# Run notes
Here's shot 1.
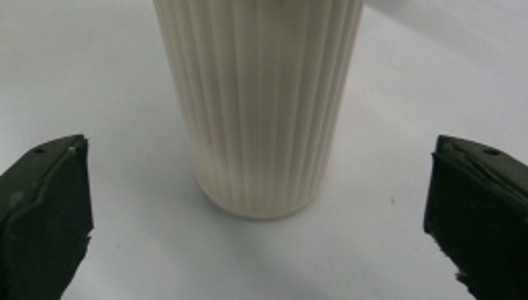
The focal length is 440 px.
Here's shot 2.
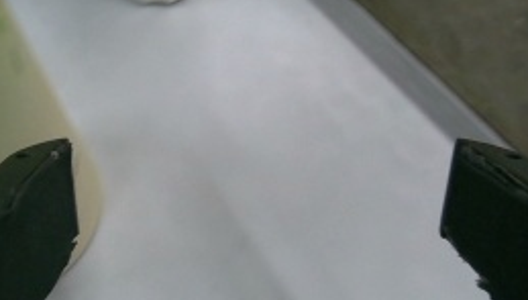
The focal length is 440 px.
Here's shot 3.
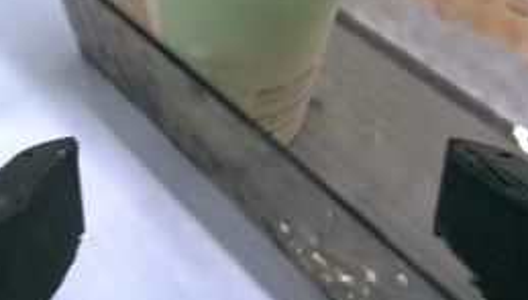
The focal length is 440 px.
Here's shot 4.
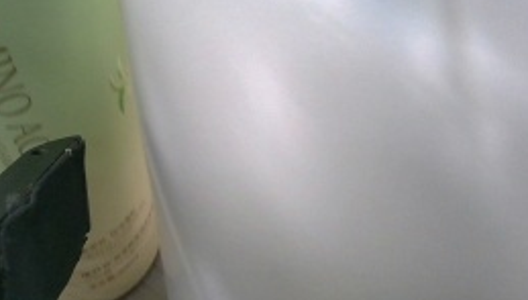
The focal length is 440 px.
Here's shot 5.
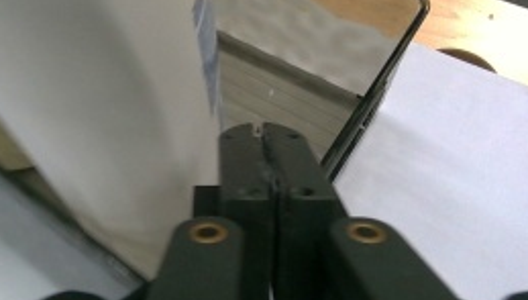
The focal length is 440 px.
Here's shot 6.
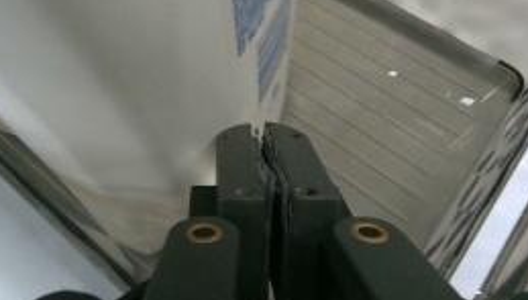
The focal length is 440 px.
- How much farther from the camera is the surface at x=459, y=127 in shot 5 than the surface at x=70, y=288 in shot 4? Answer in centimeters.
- 5.8 cm
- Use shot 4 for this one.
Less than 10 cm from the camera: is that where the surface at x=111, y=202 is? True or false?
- False
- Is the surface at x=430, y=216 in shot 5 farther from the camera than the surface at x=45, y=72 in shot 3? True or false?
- False
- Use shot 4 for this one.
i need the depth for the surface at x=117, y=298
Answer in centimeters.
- Roughly 20.9 cm
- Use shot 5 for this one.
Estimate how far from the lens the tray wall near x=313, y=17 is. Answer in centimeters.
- Roughly 22.2 cm
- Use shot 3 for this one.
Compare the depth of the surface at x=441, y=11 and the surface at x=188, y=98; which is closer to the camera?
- The surface at x=188, y=98
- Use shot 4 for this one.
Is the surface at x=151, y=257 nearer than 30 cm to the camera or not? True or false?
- True
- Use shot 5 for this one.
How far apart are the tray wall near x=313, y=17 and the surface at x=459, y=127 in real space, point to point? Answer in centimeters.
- Roughly 9.6 cm
